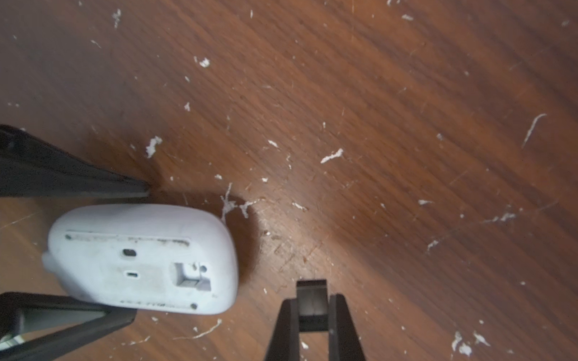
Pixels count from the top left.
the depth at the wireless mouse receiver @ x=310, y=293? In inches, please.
3.4

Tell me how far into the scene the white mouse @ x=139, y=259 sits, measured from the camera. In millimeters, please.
132

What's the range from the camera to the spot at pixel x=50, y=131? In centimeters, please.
16.9

